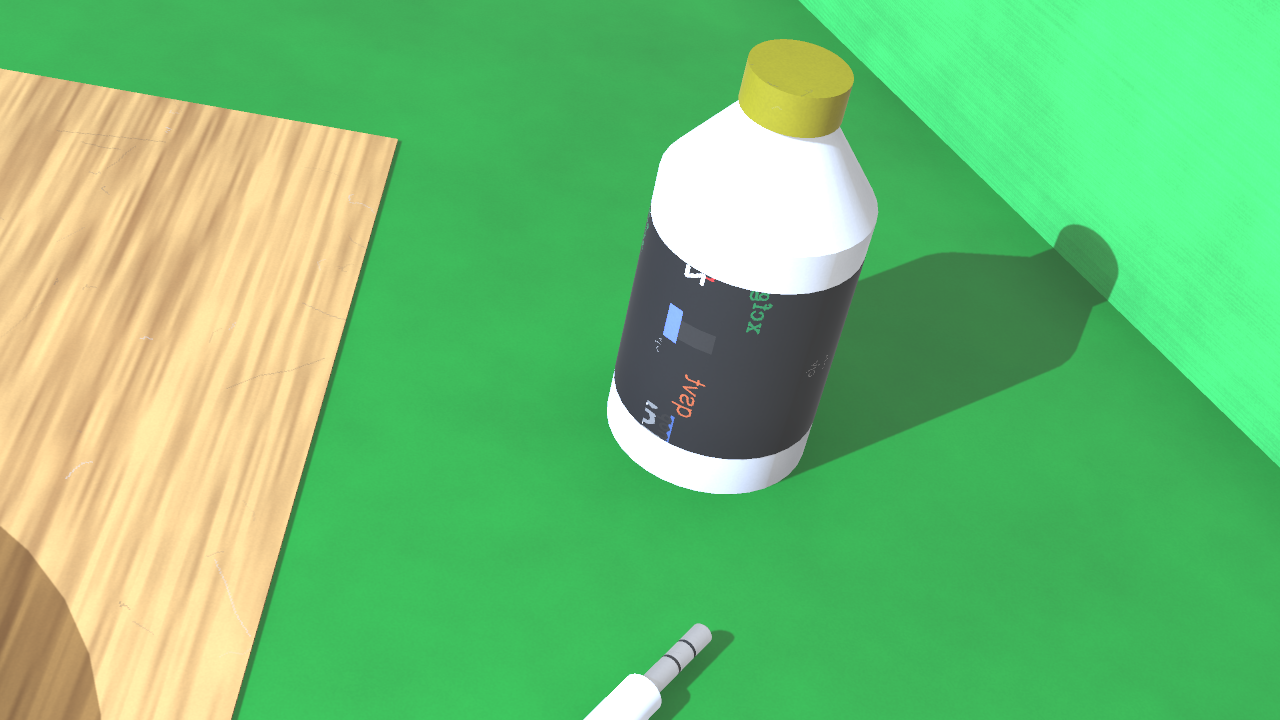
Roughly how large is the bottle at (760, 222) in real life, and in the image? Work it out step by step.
True size ≈ 14.2 cm
Edges: (700, 491), (802, 41)
Size in the image = √((802 - 700)² + (491 - 41)²) = 461 px
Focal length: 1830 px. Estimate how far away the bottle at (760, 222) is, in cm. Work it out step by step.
Depth = focal length · true size / size in the image = 1830 · 14.2 / 461 = 56.4 cm
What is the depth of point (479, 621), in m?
0.512
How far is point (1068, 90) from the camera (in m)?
0.680
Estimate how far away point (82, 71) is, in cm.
68.0
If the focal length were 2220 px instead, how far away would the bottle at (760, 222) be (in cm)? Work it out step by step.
Depth = focal length · true size / size in the image = 2220 · 14.2 / 461 = 68.4 cm
